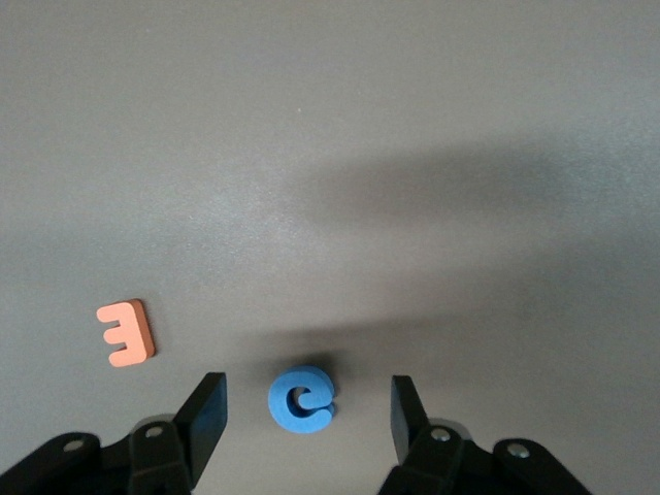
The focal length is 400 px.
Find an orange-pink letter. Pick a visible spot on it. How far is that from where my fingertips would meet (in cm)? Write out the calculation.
Where the fingertips would meet: pixel (308, 403), depth ≈ 16.4 cm
Orange-pink letter: pixel (131, 332), depth ≈ 19.7 cm
Ahead = object depth - fingertip depth = 19.7 - 16.4 = 3.3 cm
Right of the fingertips ≈ -9.0 cm
Down from the fingertips ≈ -2.2 cm
Distance = sqrt(ahead^2 + right^2 + down^2) = sqrt(3.3^2 + (-9.0)^2 + (-2.2)^2) = 9.8 cm
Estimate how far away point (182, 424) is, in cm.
11.9
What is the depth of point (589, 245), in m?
0.177
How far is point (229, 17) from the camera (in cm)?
18.1
